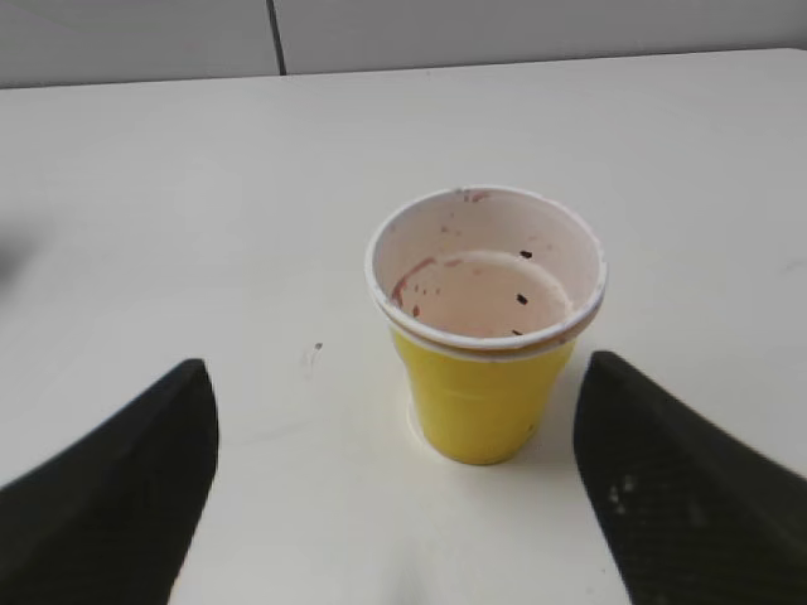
required lateral move for the small yellow paper cup seen at (482, 328): right
the small yellow paper cup seen at (482, 328) approach-axis distance ahead of gripper (cm): 11.3
